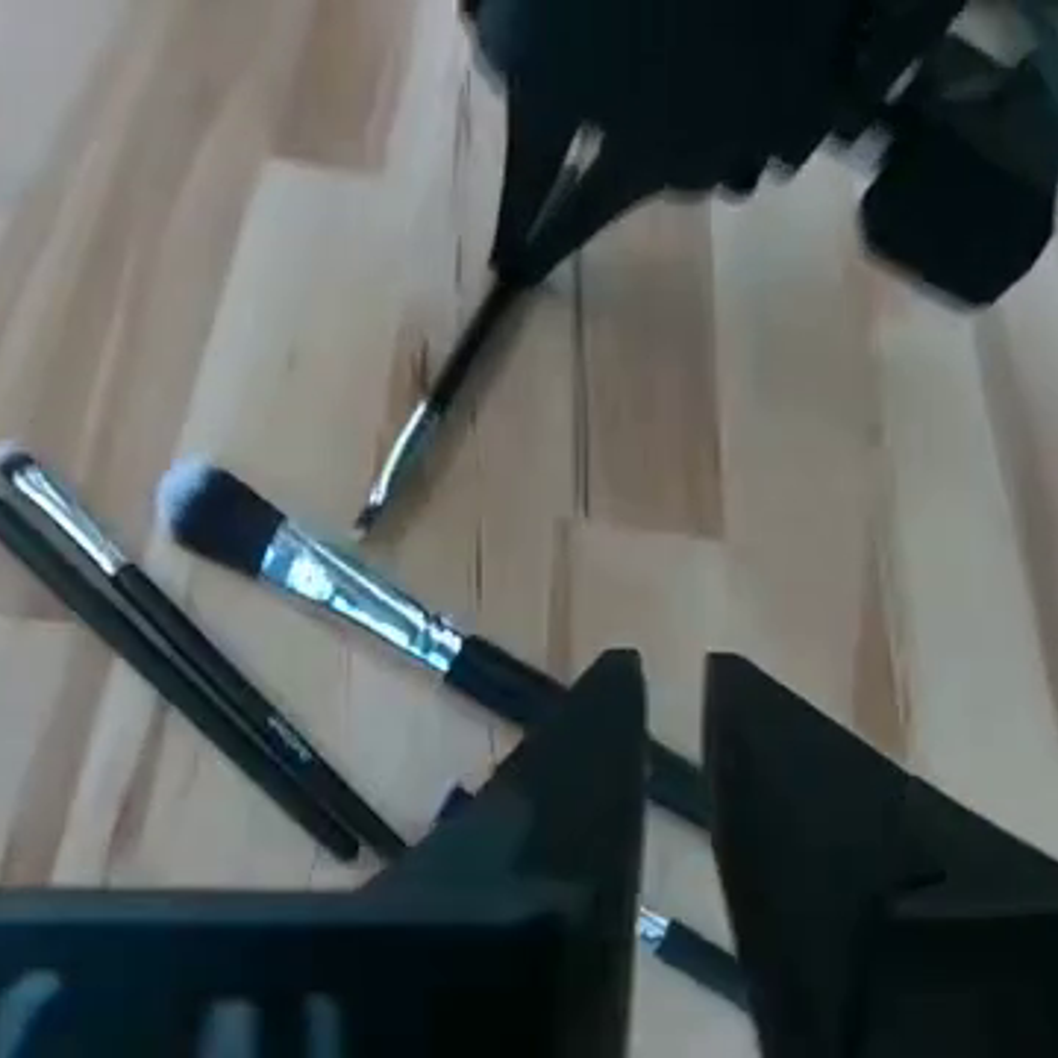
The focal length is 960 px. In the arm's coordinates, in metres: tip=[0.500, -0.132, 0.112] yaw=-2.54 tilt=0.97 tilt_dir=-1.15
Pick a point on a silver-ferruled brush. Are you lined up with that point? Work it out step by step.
Silver-ferruled brush: pixel (345, 598)
Spot straight below the gripper: (525, 904)
Error right in the picture ≈ -0.044 m
Error up in the picture ≈ 0.061 m
Picture right, in the arm's axes = (cos(yaw), sin(yaw)) = (cos(-2.54), sin(-2.54)) = (-0.824, -0.566)
Picture up, in the arm's axes = (-sin(yaw), cos(yaw)) = (0.566, -0.824)
Move = error right × picture right + error up × picture up = -0.044 × (-0.824, -0.566) + 0.061 × (0.566, -0.824) = (0.071, -0.025) m
Target = tip + move = (0.500, -0.132) + (0.071, -0.025) = (0.571, -0.157) m
Length of the move = √(0.071² + (-0.025)²) = 0.075 m
Lined up (within 0.02 m)? 0.075 ≥ 0.02, so no
